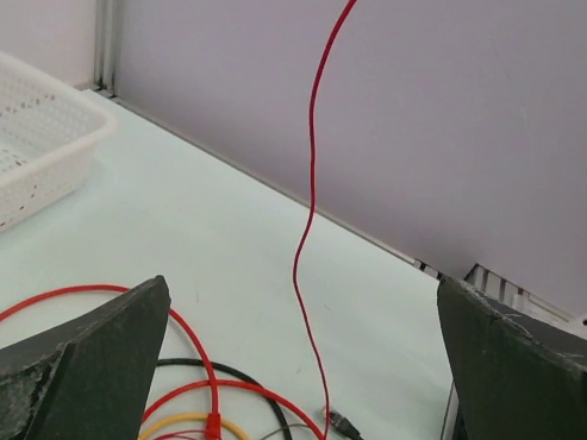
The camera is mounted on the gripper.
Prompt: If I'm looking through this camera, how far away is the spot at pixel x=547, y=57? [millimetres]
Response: About 566 mm

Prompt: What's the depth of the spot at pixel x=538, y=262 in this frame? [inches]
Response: About 27.1 in

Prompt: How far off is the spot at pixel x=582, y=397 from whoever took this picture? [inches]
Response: About 2.7 in

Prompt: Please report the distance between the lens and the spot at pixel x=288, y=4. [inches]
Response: About 26.2 in

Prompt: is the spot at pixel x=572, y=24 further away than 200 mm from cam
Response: Yes

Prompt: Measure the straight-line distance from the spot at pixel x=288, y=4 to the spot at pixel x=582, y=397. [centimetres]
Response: About 68.6 cm

